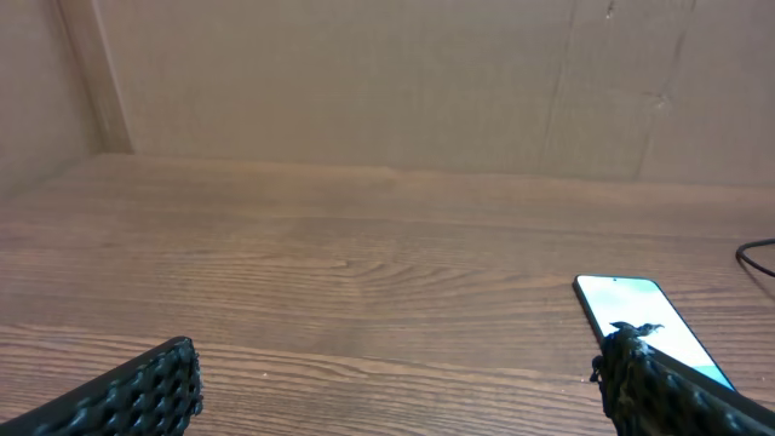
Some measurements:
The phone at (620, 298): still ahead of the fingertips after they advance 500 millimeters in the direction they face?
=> no
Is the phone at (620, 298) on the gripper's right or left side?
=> right
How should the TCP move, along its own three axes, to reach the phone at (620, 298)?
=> right by 209 millimeters / down by 148 millimeters / forward by 215 millimeters
